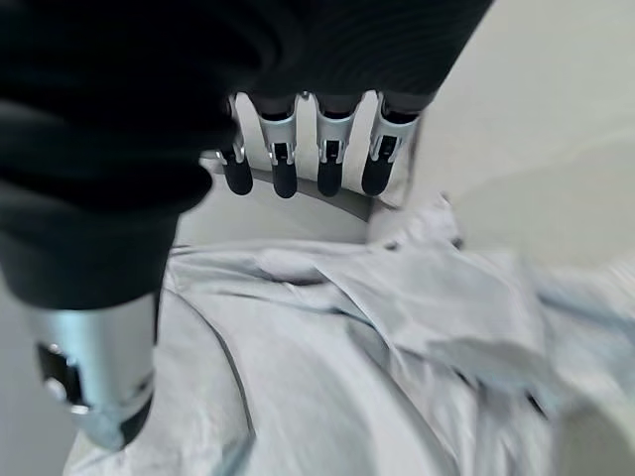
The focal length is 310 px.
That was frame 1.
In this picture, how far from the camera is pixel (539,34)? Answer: About 30.5 cm from the camera.
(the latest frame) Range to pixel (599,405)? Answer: Approximately 18.9 cm.
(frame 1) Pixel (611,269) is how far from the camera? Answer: Pixel (611,269) sits about 19.8 cm away.
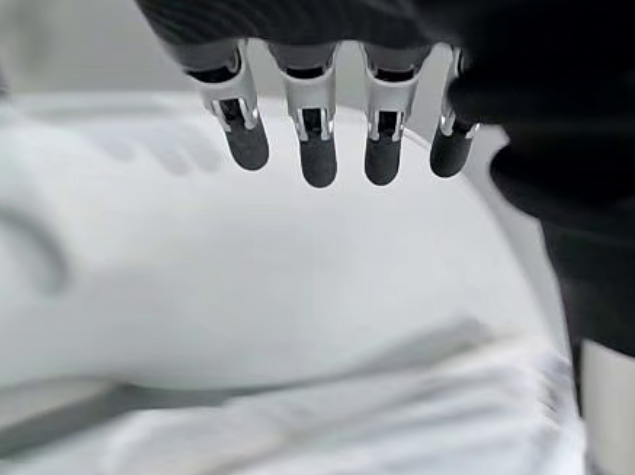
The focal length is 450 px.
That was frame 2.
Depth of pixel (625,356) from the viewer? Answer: It's roughly 5.9 cm from the lens.
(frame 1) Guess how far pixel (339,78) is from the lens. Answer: I'd say 7.0 cm.
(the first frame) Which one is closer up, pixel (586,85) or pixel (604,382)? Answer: Pixel (604,382) is closer.
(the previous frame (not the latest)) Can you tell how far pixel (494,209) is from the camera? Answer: Roughly 29.7 cm from the viewpoint.
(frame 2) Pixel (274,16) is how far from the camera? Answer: Approximately 7.4 cm.
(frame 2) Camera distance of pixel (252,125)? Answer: Pixel (252,125) sits about 15.8 cm away.
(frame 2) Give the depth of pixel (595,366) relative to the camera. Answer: I'd say 6.4 cm.
